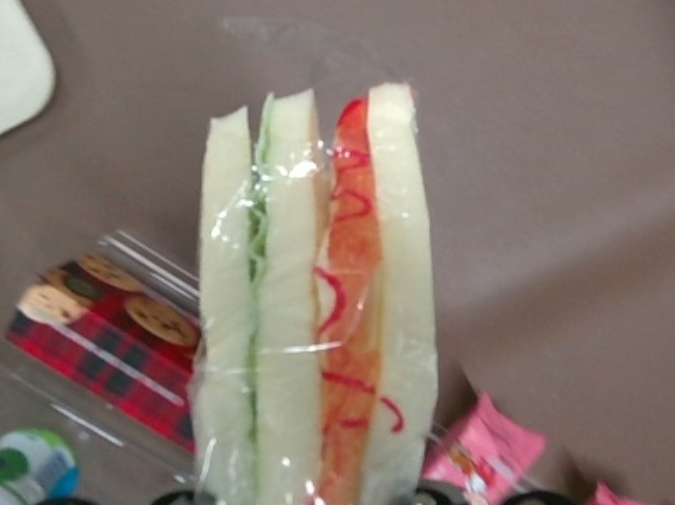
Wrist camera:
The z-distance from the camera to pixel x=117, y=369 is 35.9 centimetres.
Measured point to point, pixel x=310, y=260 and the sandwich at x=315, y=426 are 3.2 centimetres apart.
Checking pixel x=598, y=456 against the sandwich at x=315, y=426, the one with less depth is the sandwich at x=315, y=426.
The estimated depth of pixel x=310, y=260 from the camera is 13.0 centimetres.
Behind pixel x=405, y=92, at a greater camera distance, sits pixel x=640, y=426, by 35.0 centimetres.
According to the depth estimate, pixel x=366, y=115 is 14.1 centimetres from the camera.
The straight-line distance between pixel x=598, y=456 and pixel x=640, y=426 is 4.0 centimetres.
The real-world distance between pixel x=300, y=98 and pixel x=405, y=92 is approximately 2.4 centimetres.
